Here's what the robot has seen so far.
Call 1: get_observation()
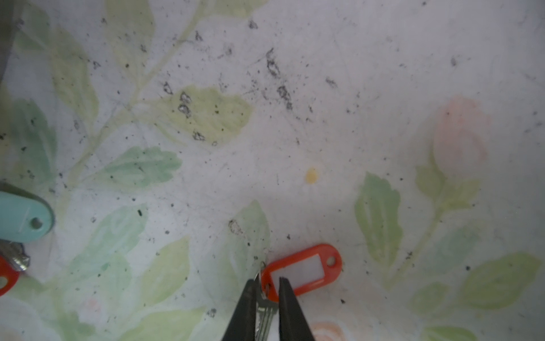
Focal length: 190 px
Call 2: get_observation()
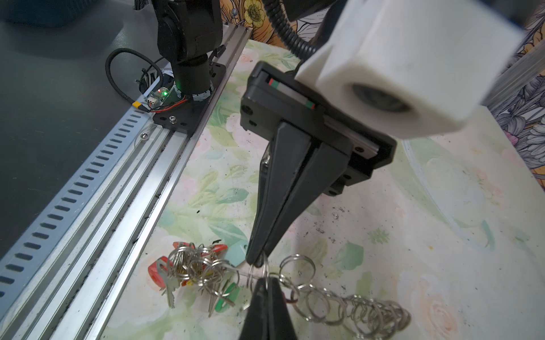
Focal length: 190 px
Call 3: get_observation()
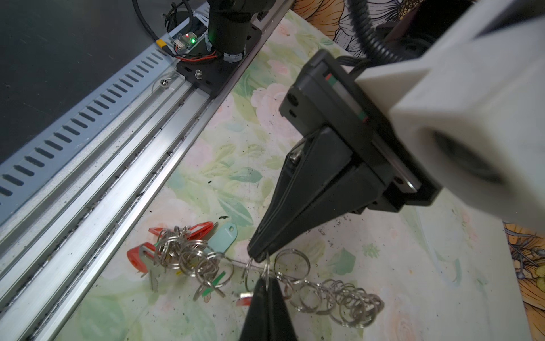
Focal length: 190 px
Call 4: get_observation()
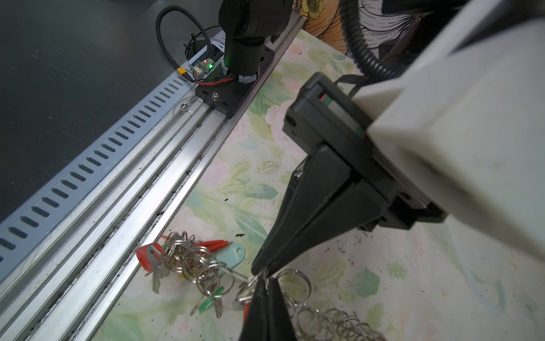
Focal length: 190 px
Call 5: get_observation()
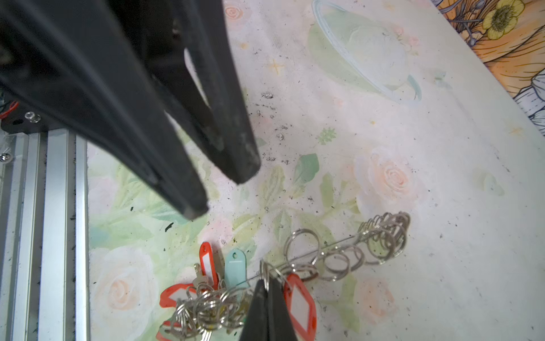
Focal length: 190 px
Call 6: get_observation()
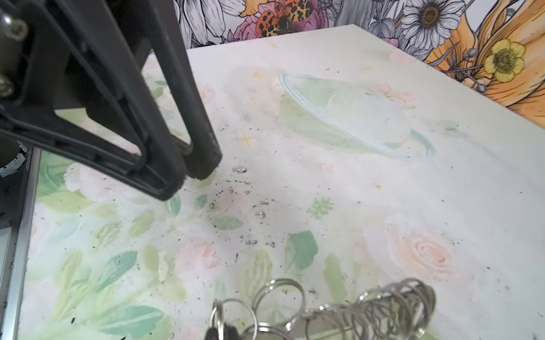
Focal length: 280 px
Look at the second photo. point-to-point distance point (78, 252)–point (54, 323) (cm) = 6.2
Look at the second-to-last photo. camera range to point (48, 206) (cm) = 21.0
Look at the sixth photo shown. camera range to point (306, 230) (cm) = 30.7
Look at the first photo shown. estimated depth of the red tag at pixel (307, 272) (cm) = 11.3
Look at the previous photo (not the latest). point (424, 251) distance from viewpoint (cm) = 24.1
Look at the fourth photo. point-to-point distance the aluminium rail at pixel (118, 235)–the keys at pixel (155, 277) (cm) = 6.2
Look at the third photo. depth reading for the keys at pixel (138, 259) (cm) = 19.5
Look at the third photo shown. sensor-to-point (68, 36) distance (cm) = 25.3
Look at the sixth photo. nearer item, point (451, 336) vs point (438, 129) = point (451, 336)
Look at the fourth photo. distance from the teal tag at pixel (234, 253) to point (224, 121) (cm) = 19.4
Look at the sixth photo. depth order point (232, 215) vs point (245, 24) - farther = point (245, 24)
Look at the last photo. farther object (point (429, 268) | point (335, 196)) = point (335, 196)
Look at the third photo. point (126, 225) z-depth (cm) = 20.5
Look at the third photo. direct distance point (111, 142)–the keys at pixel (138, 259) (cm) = 13.4
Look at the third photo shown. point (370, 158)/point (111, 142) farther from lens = point (111, 142)
